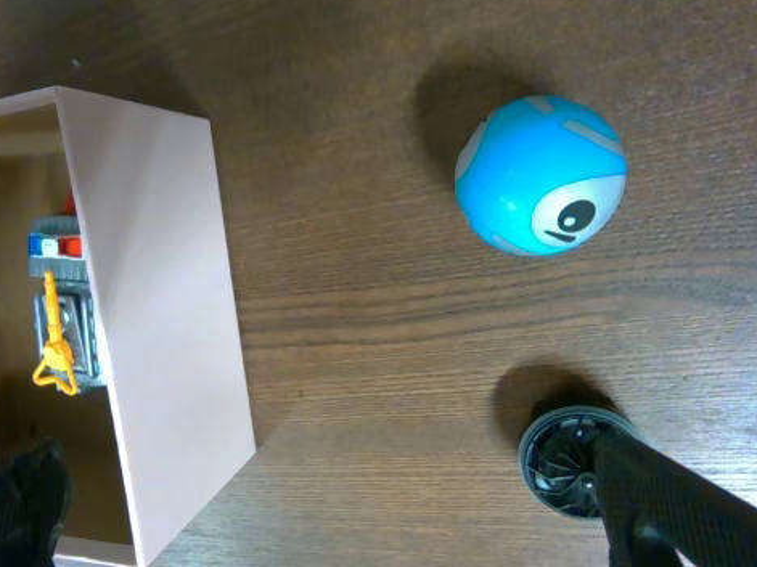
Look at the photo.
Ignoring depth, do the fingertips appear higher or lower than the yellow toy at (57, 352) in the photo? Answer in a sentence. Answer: The fingertips are lower in the photo.
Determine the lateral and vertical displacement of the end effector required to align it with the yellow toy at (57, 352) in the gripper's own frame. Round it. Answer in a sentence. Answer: Go 12 centimetres left and 6 centimetres down.
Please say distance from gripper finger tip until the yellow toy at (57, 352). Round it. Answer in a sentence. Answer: The gap is 18 centimetres.
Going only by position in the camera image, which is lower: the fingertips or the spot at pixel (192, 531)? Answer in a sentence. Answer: The spot at pixel (192, 531) is lower in the camera image.
